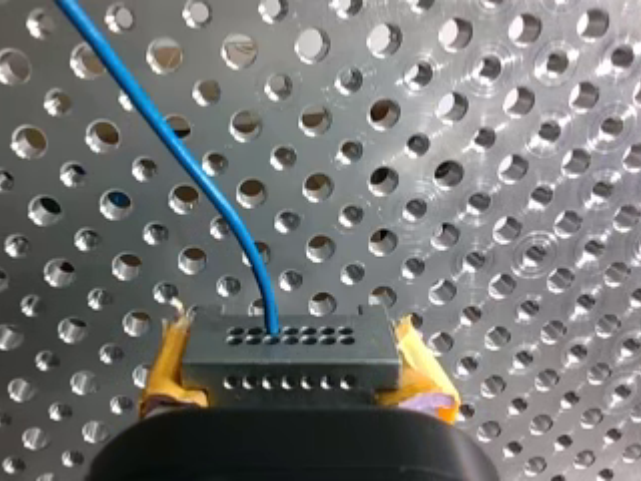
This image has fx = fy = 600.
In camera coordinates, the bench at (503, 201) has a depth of 7.7 in.
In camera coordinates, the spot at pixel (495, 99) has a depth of 7.1 in.
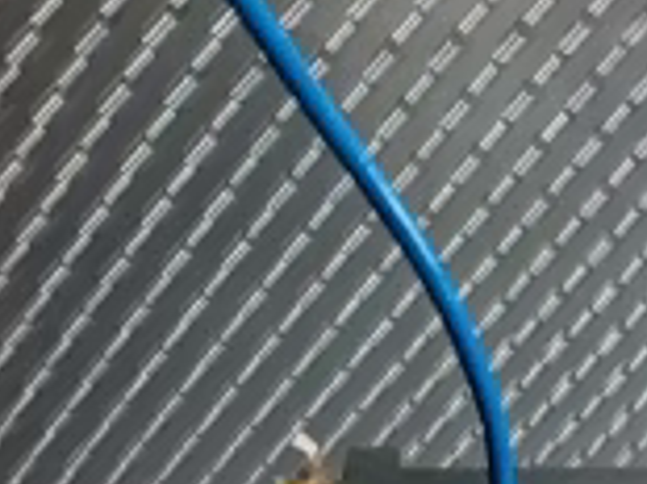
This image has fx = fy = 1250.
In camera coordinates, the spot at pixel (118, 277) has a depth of 17.2 in.
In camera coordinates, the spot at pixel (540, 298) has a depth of 17.1 in.
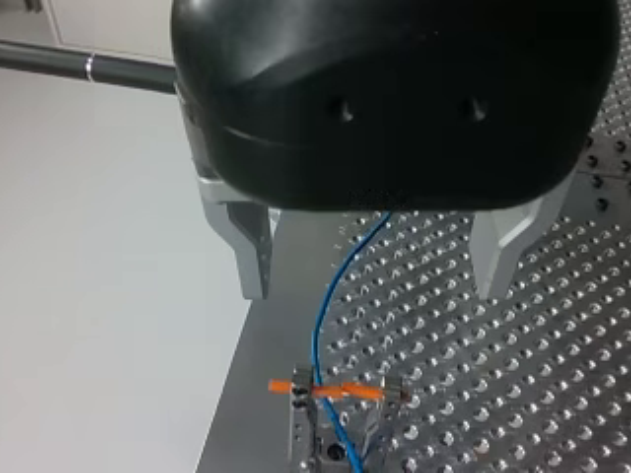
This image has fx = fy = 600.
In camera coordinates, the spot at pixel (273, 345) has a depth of 14.8 in.
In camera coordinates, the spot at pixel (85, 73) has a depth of 26.3 in.
